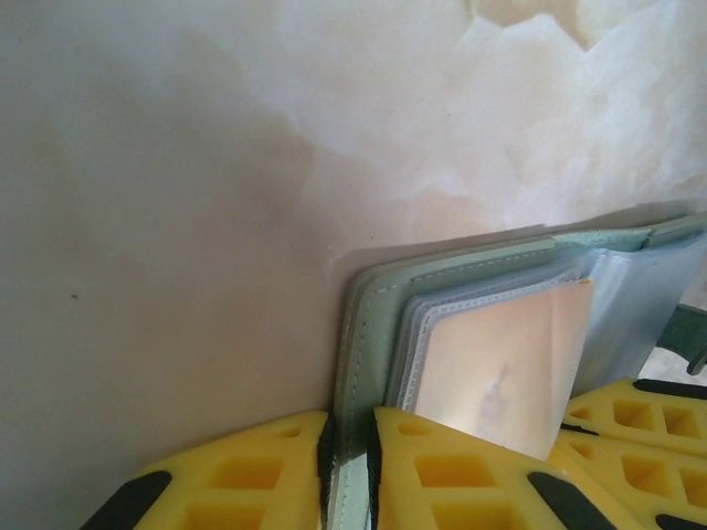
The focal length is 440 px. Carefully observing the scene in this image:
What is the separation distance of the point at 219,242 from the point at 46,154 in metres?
0.02

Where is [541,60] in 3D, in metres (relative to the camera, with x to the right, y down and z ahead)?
(0.036, -0.039, 0.080)

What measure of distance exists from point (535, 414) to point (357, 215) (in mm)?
81

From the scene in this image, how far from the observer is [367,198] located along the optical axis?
7.1 cm

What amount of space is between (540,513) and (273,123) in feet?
0.20

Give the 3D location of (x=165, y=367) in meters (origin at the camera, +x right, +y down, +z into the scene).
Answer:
(-0.027, 0.015, 0.064)

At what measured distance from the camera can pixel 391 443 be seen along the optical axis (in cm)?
7.3

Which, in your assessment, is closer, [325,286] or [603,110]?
[325,286]

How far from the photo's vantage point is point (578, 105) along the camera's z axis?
0.302 ft

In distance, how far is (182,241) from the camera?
57mm

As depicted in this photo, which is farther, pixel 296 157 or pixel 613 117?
pixel 613 117

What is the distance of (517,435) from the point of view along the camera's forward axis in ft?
0.38

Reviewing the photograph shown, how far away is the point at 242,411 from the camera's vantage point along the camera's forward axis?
76mm

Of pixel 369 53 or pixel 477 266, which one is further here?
pixel 477 266

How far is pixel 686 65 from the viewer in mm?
110

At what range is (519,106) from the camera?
8.2 centimetres

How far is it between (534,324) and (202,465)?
7.6 centimetres

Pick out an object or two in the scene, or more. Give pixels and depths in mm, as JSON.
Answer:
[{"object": "card holder", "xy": [370, 320], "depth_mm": 79}]
